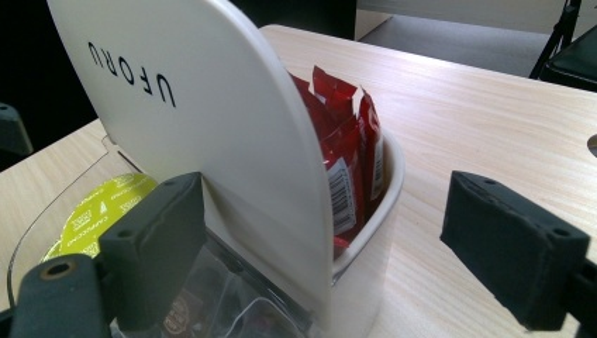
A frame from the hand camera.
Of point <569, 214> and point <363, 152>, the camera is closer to point <363, 152>.
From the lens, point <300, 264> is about 76 millimeters away.
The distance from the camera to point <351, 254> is 95 millimeters.
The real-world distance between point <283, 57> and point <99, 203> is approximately 412 millimeters.
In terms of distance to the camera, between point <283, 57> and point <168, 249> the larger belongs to point <283, 57>.
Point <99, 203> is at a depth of 152 millimeters.
